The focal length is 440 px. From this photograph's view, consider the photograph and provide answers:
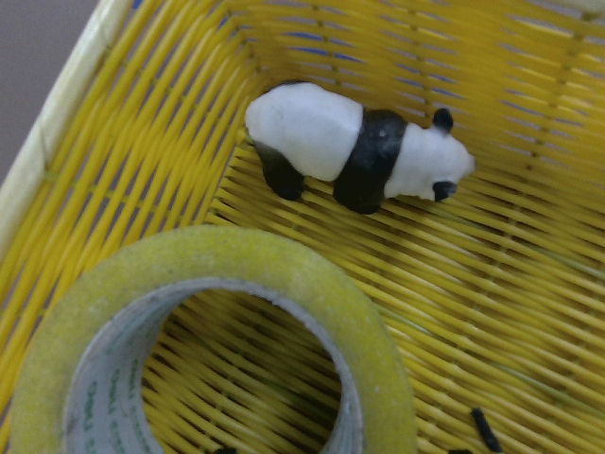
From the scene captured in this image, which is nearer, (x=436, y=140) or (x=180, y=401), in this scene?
(x=436, y=140)

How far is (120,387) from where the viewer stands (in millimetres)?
150

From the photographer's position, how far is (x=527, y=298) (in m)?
0.160

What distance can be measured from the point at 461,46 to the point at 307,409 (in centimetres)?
14.1

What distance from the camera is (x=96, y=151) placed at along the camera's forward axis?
0.489 ft

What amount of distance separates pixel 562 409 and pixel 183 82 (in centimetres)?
18.1

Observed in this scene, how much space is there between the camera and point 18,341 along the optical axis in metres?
0.146

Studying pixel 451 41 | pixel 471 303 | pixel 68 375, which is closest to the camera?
pixel 68 375

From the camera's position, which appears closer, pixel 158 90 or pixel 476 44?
pixel 476 44

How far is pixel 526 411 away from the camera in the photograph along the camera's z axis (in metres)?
0.154

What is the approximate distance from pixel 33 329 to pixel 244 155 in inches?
4.03

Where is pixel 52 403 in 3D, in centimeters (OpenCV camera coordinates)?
(-6.9, 4.9, 11.9)

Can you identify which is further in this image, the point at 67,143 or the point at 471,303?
the point at 471,303

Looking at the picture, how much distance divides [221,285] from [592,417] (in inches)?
5.34

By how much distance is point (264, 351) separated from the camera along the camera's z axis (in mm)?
175

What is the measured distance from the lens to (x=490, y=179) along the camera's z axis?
6.71 inches

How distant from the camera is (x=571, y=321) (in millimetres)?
157

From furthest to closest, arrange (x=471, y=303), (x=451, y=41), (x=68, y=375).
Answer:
(x=471, y=303)
(x=451, y=41)
(x=68, y=375)

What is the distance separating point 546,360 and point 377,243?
0.241 ft

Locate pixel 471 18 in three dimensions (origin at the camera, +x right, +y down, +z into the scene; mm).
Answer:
(51, -63, 132)

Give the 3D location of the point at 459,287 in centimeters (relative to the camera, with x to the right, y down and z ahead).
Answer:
(5.9, 2.3, 16.5)

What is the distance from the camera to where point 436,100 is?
0.164m
